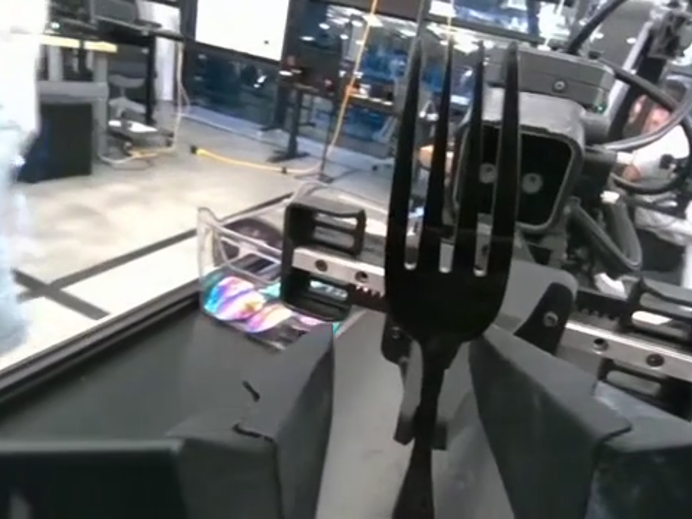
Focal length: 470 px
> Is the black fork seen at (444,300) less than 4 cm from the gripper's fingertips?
yes
